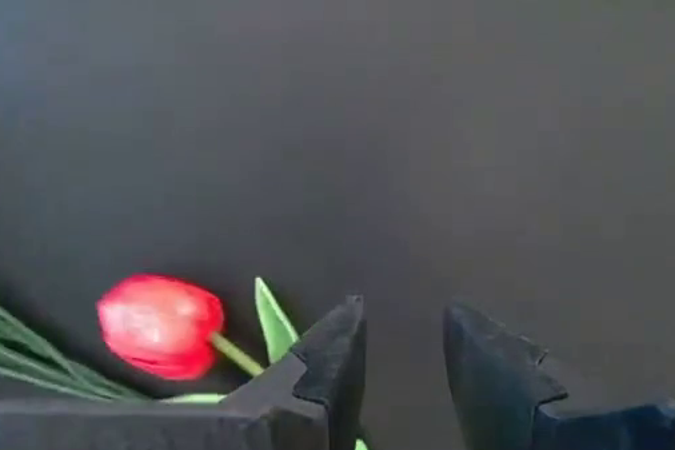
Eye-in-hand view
To put the green leaf where the red bud is, should it go right or left in the photo?
=> left
Is 0.04 m forward too short, in the sense that the gripper's fingertips would stop short of the green leaf? Return a boolean.
=> True
Does the gripper overshoot the red bud with its fingertips when it advances 0.07 m in its pointing direction? Return a boolean.
=> True
